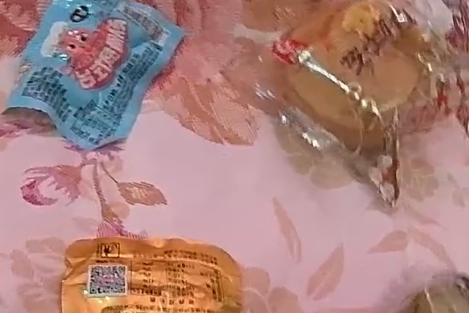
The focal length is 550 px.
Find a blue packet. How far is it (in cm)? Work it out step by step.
Pixel: (97, 50)
Opposite edges: (37, 31), (145, 91)
Span in pixels = √((145 − 37)² + (91 − 31)²) = 124 px
Actual span ≈ 5.8 cm
Depth = focal length × actual span / span in pixels = 550 × 5.8 / 124 = 25.7 cm
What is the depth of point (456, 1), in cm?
32.4
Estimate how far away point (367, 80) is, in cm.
23.1
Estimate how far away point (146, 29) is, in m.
0.253
